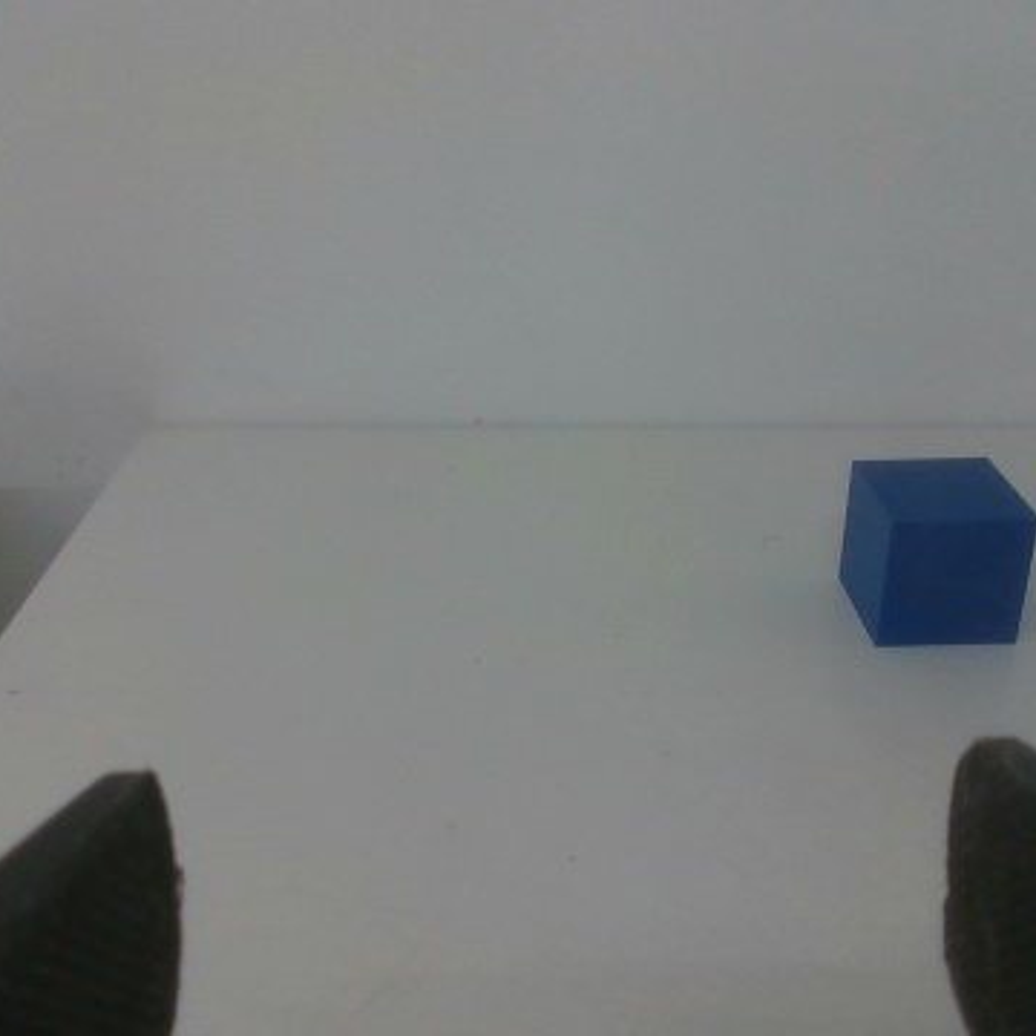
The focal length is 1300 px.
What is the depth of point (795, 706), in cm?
43.7
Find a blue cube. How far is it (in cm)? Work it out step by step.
Pixel: (939, 516)
Edges: (841, 552), (1031, 552)
Apparent span = 1031 - 841 = 190 px
Physical span ≈ 6.8 cm
Depth = focal length · physical span / apparent span = 1300 · 6.8 / 190 = 46.5 cm
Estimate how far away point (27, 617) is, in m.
0.496
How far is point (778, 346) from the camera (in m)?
0.629
